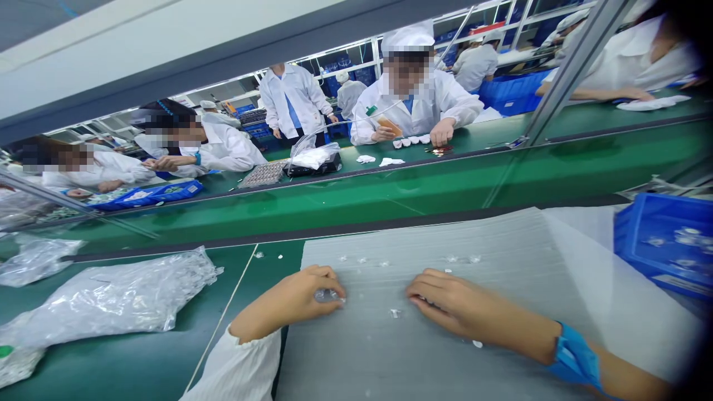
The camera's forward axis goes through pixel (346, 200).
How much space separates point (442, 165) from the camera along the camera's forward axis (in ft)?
2.768

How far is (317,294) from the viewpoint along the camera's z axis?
336 millimetres

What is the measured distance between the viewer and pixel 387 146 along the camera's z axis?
0.874 meters

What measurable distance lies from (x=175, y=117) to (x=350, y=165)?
0.873 meters

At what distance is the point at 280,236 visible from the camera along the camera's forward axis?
0.493 meters

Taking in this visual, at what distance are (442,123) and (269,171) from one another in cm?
81.8

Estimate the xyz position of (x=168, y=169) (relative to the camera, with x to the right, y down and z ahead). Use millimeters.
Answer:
(-841, -197, 825)

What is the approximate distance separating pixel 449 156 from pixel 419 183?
0.480 metres

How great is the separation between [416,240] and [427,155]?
1.701 feet

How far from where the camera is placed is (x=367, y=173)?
2.229ft

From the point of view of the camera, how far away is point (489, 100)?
2217 mm

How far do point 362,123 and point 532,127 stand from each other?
2.245 feet

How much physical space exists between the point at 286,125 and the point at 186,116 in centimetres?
83.1

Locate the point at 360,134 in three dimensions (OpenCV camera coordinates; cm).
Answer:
(7.3, -45.4, 90.3)

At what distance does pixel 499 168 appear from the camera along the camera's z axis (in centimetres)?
71.9

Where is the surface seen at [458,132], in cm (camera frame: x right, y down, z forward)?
(56.0, -45.0, 87.0)

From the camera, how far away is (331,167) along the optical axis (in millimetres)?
743

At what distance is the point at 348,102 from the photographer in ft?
8.237
